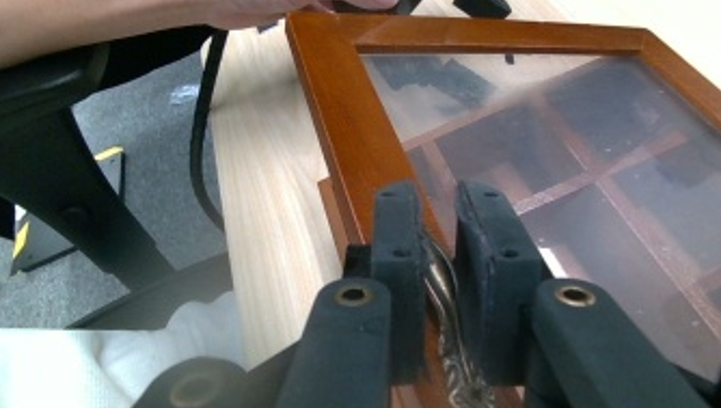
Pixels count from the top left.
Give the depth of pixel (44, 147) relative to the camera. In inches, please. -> 15.5 inches
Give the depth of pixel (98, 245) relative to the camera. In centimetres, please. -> 49.5 centimetres
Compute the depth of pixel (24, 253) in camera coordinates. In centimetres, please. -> 142.5 centimetres
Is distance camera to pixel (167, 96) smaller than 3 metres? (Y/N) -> Y
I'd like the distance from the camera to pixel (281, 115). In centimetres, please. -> 38.6 centimetres
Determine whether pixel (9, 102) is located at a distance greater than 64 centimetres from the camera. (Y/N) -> N
